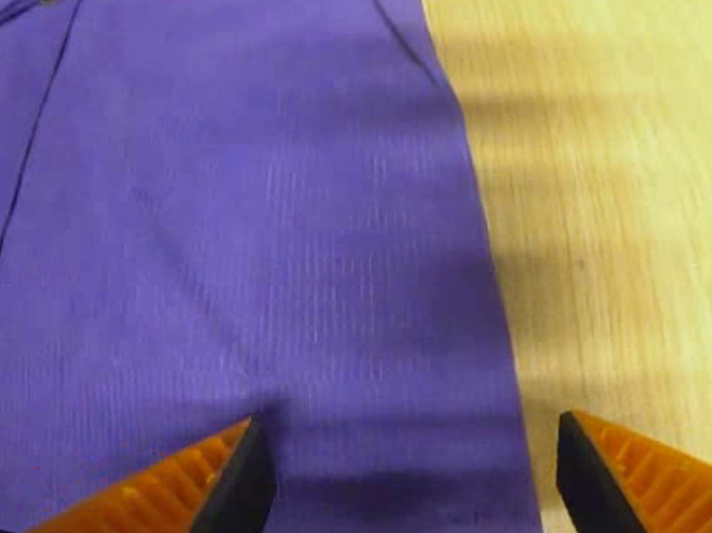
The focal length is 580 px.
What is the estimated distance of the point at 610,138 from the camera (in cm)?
19.2

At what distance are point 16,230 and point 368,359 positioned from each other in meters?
0.145

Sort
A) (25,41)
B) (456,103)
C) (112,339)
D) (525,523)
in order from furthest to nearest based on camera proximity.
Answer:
1. (25,41)
2. (456,103)
3. (112,339)
4. (525,523)

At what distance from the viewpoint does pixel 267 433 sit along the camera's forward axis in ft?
0.534

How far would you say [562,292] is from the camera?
0.175m

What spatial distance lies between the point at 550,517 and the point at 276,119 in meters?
0.181

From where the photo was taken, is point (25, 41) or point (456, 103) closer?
point (456, 103)

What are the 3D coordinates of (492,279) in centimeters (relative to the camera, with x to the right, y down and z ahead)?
(4.3, 0.5, 17.6)

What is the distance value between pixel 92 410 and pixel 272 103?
14.1 cm

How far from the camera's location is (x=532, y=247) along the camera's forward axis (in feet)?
0.593

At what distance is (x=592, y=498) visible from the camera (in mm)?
113

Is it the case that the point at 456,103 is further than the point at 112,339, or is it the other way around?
the point at 456,103

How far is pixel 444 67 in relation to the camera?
0.210 metres

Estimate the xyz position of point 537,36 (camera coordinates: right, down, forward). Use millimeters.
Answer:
(77, -110, 214)

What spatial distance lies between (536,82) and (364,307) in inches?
4.79

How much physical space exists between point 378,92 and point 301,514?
0.167m

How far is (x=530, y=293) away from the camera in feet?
0.576

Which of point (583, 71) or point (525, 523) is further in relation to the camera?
point (583, 71)

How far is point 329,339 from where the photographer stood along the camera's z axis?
0.172 meters

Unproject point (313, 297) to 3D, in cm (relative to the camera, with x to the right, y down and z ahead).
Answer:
(-1.3, 1.1, 17.7)

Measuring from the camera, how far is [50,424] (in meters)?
0.167

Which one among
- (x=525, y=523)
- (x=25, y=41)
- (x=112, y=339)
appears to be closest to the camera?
(x=525, y=523)

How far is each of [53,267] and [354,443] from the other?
0.126 m
